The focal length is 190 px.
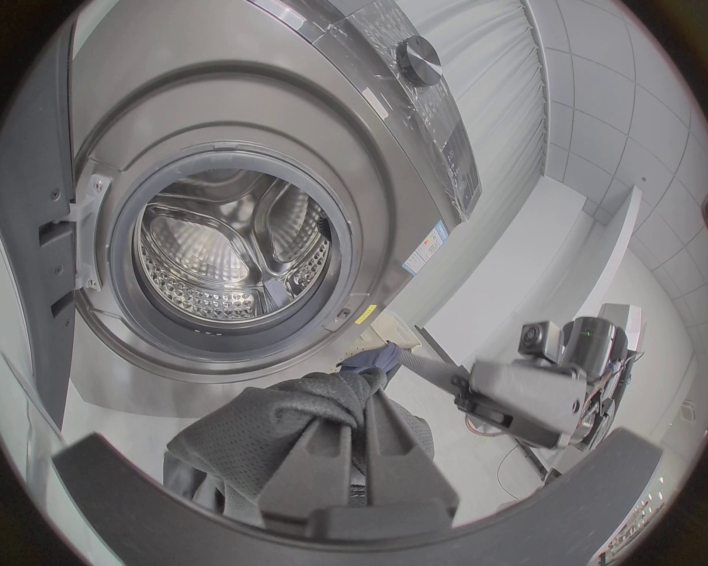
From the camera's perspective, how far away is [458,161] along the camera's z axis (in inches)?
9.50

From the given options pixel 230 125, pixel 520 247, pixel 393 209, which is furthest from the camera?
pixel 520 247

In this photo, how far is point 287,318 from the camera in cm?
37.1

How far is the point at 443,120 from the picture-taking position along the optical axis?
185mm

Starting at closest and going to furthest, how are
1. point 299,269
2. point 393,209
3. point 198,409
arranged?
point 393,209, point 198,409, point 299,269

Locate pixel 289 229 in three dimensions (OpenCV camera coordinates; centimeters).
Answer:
(-18.1, -14.9, 51.1)

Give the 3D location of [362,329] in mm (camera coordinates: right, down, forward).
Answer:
(19, 105, 426)

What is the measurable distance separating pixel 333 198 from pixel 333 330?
0.261 m

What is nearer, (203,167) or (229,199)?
(203,167)

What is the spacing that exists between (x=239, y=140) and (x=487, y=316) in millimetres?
2572

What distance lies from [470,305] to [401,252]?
226.0 centimetres

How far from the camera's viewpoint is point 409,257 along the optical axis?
0.339 metres

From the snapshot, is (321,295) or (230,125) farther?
(321,295)

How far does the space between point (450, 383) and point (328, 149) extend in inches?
10.15

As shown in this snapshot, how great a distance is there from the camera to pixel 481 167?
1.047 m

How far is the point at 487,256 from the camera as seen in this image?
6.737 ft

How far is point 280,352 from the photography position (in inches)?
13.39

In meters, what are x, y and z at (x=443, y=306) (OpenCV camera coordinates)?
(1.134, 0.305, 2.288)

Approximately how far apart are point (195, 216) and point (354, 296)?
0.413 m

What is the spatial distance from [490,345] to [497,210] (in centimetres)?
154.9

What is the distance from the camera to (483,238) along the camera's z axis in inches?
68.59

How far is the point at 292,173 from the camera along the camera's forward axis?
16.5 cm

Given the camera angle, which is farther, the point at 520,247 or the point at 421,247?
the point at 520,247
